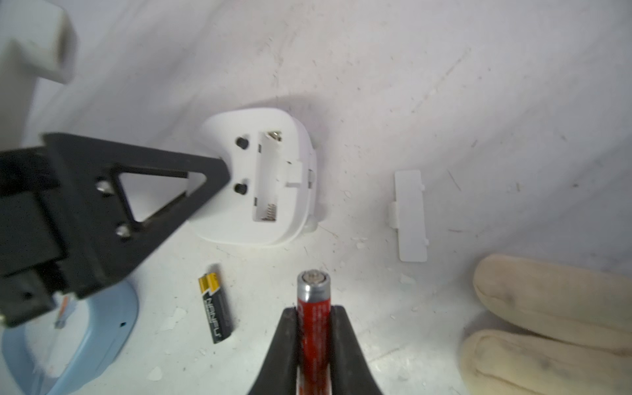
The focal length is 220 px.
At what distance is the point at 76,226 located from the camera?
0.307ft

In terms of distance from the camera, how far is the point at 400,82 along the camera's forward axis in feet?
0.541

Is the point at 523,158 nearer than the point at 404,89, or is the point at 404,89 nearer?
the point at 523,158

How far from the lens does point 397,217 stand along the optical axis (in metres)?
0.153

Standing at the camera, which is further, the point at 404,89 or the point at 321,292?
the point at 404,89

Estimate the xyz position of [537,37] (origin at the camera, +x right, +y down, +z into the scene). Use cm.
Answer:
(14.6, -9.4, 14.2)

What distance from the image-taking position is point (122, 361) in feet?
0.700

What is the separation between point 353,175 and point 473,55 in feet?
0.367

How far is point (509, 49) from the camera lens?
14.6 cm

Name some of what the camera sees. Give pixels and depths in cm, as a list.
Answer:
- red battery [312,293]: 8.0 cm

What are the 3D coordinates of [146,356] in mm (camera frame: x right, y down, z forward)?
(-154, 142, 205)

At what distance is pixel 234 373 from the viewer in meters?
0.177

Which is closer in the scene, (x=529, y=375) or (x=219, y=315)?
(x=529, y=375)

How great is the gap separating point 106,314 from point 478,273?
0.284 metres

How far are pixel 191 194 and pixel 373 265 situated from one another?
12.8cm

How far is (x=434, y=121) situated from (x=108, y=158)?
0.191 m

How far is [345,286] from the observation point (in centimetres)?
15.9

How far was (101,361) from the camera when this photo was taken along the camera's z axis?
19.5cm
